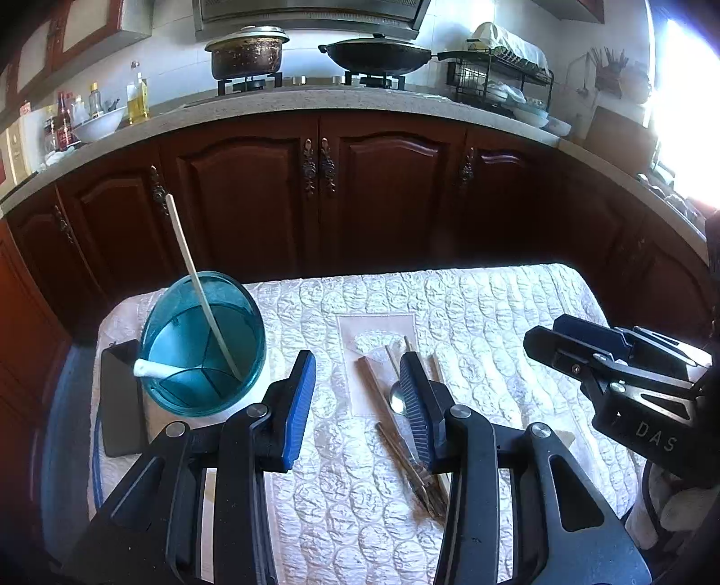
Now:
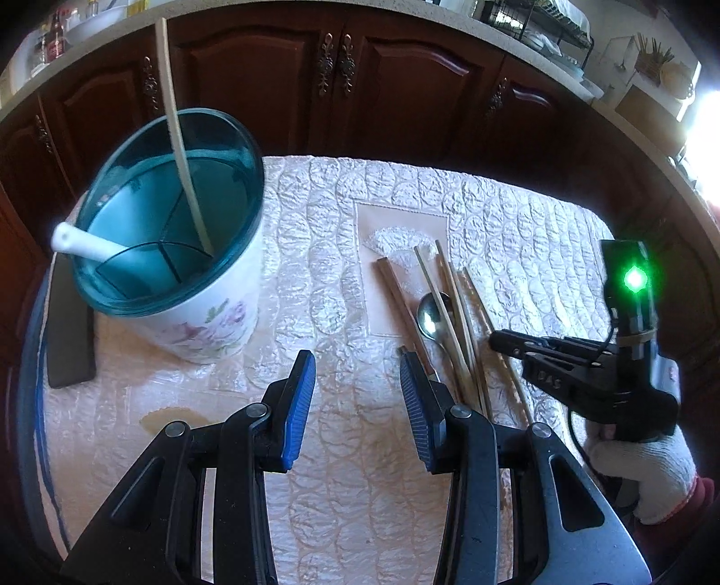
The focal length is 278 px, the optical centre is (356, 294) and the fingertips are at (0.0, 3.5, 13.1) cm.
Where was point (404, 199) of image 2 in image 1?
[375, 307]
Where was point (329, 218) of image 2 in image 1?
[318, 330]
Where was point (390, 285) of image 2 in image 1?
[368, 378]
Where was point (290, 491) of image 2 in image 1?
[300, 526]
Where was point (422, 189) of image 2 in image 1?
[389, 296]
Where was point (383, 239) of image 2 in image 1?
[362, 341]
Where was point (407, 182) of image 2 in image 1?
[377, 292]
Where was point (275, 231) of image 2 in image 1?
[279, 344]
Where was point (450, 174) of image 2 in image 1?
[414, 275]
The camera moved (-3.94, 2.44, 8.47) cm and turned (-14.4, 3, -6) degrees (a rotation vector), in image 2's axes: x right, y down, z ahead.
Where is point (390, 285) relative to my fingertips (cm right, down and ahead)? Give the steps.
Match in image 1: (368, 378)
Lens distortion: small
With the camera's turn undone = (368, 378) rotated by (14.4, -3, 6) degrees = (348, 306)
Parallax in x = 348 - 390 = -42 px
Pixels from centre = 348 - 356 = -8 px
Depth = (focal length * move right - pixels from centre * move ahead) / parallax = (278 * (-3.94) - (-8) * 8.47) / (-42) = (-1095.32 - (-67.76)) / (-42) = -1027.56 / (-42) = 24.5 cm
Right of the camera = (x - centre x) * depth / focal length = (390 - 356) * 24.5 / 278 = 3.0 cm
Down from the camera = (y - centre y) * depth / focal length = (285 - 294) * 24.5 / 278 = -0.8 cm
Offset = (right, down, depth) - fingertips = (3.0, -0.8, 24.5) - (0.0, 3.5, 13.1) = (3.0, -4.3, 11.4) cm
Between the fingers? no
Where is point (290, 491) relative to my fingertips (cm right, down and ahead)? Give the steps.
Match in image 1: (300, 526)
Lens distortion: too large to triangulate
Depth by eye ~ 14.8 cm
Right of the camera ~ -4.4 cm
Down from the camera ~ 13.2 cm
Offset = (right, down, depth) - fingertips = (-4.4, 13.2, 14.8) - (0.0, 3.5, 13.1) = (-4.4, 9.7, 1.7) cm
Between the fingers? no
